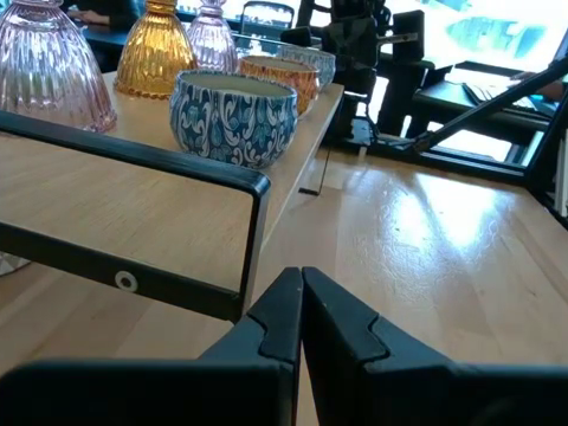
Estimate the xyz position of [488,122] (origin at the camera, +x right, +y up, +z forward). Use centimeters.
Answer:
(49.9, 22.2, 96.5)

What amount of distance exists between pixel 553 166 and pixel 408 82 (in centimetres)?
47.4

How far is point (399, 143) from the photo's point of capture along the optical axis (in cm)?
72.2

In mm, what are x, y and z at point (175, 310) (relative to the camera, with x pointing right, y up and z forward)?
(-84, -76, 291)

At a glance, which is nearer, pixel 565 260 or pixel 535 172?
pixel 565 260

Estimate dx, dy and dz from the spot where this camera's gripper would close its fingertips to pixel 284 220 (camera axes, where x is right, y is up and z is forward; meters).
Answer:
(-0.004, 0.011, 0.338)

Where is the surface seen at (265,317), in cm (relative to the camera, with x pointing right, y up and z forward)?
(-0.4, -2.0, 7.2)

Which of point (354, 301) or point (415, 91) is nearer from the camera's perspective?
point (354, 301)

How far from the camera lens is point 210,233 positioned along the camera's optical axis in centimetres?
12.8

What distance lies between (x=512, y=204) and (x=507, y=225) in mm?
101

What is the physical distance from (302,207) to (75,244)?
381 mm

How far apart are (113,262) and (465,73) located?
1525 millimetres

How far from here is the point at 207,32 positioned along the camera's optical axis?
36.9cm

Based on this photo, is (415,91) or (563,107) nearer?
(563,107)

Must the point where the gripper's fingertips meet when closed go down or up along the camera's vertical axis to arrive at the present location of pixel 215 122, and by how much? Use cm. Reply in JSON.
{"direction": "up", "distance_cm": 5.8}

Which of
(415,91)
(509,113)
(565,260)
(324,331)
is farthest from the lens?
(415,91)

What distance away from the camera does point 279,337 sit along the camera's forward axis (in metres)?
0.07

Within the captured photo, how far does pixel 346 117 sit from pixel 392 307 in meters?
0.44

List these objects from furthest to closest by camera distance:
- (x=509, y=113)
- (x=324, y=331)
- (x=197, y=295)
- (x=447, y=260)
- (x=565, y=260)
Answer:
(x=509, y=113) > (x=565, y=260) > (x=447, y=260) > (x=197, y=295) > (x=324, y=331)

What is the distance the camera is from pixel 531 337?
342 millimetres

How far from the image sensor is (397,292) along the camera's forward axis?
1.190ft

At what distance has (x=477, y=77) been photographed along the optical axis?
1.36 metres

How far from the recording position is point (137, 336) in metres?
0.26

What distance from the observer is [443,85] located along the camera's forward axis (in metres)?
1.22

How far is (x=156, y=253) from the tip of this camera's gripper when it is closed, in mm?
44

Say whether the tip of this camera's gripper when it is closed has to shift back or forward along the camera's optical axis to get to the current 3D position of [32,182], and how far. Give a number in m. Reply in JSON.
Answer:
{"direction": "forward", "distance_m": 0.025}

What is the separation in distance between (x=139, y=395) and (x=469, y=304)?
387 millimetres
